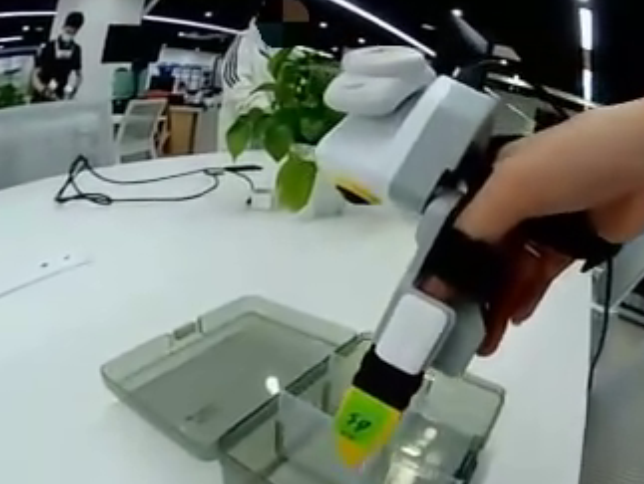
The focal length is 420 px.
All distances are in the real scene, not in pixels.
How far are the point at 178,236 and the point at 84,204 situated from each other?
0.912 feet

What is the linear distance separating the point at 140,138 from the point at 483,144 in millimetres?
2966

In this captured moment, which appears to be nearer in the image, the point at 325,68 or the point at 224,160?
the point at 325,68

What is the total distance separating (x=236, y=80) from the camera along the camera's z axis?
1.571 metres

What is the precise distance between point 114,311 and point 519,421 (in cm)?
38.3

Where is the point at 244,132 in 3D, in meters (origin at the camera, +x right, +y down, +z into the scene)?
(-0.135, -0.186, 0.686)

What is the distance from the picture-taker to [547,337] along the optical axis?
0.432 meters

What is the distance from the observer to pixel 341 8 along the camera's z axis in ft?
16.248

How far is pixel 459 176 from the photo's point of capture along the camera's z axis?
0.542 feet

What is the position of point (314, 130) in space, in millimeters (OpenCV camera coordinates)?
(-19, -185, 681)

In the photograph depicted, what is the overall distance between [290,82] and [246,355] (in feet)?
1.822

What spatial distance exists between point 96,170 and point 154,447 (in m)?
0.968

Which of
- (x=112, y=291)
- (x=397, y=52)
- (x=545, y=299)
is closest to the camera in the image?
(x=397, y=52)

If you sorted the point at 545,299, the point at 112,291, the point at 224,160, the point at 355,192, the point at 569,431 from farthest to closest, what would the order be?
the point at 224,160, the point at 545,299, the point at 112,291, the point at 569,431, the point at 355,192

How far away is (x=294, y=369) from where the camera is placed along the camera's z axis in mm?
285

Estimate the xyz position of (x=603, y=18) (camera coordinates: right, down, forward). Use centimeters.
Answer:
(278.8, -269.0, 340.5)

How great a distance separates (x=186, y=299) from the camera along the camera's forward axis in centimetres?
41.5

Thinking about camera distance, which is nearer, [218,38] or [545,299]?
[545,299]

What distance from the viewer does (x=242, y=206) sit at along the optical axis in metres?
0.767

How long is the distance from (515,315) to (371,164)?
0.108 m

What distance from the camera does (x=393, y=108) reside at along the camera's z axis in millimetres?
173

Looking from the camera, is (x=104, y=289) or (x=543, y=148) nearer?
(x=543, y=148)

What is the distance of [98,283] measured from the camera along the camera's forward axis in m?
0.424
